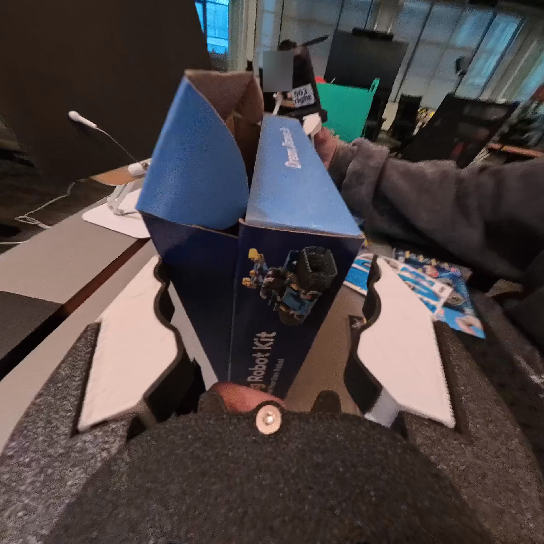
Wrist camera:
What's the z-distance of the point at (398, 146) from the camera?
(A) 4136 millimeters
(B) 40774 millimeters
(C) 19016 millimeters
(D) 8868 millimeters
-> A
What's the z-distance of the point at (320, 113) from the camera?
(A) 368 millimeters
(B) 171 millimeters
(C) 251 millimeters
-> A
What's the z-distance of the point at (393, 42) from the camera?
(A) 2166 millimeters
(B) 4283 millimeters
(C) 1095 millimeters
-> B
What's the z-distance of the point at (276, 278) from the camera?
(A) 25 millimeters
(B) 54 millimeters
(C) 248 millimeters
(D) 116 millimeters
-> D
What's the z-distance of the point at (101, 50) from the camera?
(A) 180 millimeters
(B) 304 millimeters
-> B
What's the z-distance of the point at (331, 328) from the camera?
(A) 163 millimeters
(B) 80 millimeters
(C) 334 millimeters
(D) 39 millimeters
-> C
